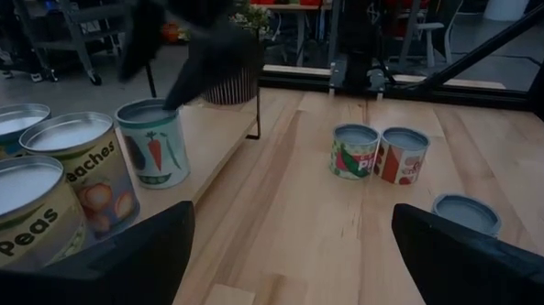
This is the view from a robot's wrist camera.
is the tan can at <31, 219> more right than the gripper fingers

no

So is the silver-topped can at <74, 137> left of the fingers, or right of them?

left

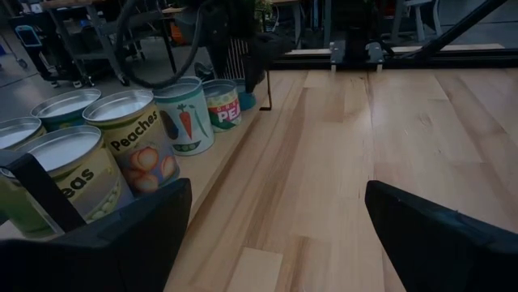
is the tall can at <220, 90> more right than the gripper fingers

no

